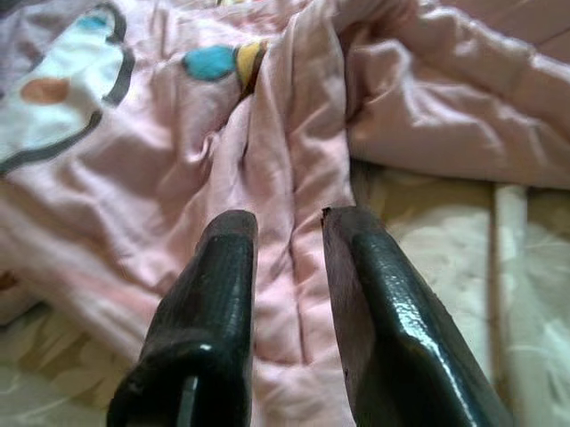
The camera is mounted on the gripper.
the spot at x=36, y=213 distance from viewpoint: 20.7 cm
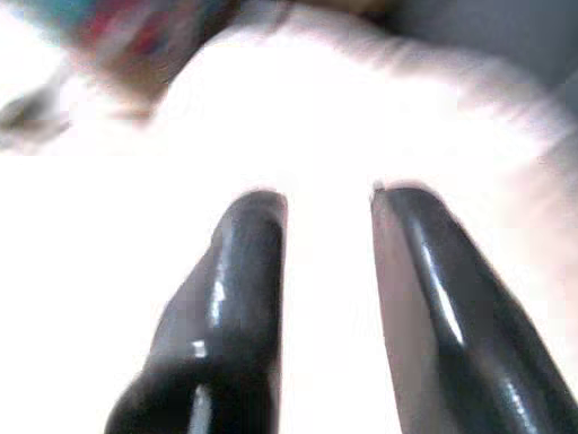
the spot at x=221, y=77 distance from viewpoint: 44.0 cm
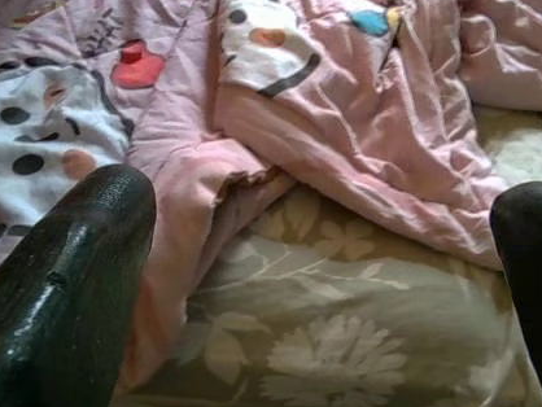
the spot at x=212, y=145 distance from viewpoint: 40.2 cm
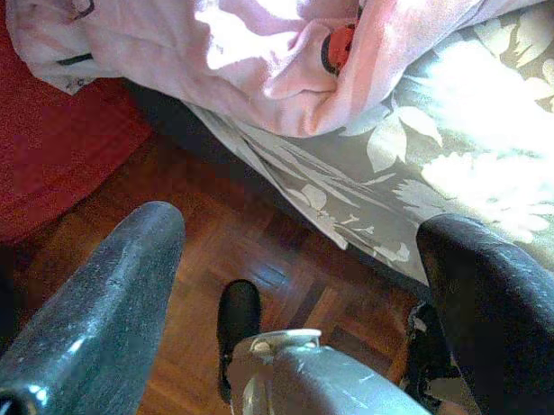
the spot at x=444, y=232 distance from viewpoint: 9.0 cm
